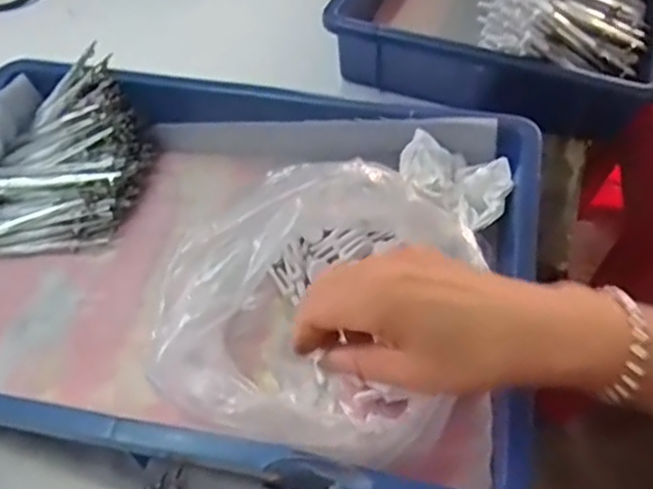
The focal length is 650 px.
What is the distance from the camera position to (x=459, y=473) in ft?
1.248

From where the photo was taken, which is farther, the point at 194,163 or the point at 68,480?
the point at 194,163

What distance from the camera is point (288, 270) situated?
1.538ft

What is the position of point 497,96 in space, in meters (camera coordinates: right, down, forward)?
(0.151, -0.131, 0.572)

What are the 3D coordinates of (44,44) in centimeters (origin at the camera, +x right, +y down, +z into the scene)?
(-30.3, -21.5, 69.8)

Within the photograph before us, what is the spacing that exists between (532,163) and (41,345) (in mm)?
365

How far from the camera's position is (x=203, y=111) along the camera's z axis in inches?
20.72

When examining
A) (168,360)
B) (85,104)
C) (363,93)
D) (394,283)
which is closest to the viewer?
(394,283)

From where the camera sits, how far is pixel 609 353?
0.947 ft

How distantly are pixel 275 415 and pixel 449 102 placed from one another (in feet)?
1.175

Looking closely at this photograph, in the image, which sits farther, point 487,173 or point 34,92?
point 34,92

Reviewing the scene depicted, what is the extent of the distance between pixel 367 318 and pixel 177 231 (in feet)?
0.845

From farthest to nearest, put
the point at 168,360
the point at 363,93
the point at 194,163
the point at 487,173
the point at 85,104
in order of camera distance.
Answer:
1. the point at 363,93
2. the point at 194,163
3. the point at 85,104
4. the point at 487,173
5. the point at 168,360

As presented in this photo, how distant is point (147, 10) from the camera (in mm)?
732

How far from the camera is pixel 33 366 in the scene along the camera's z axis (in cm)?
44.3

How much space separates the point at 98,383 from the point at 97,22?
17.54 inches

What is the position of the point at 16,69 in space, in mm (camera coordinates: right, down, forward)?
(-252, -142, 528)

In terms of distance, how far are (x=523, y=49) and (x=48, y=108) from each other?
1.277ft

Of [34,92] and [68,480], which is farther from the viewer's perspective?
[34,92]

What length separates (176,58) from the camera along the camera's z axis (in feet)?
2.315

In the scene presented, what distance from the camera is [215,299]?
15.33 inches

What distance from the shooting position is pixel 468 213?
1.535 feet

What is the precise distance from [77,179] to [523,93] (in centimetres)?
37.5
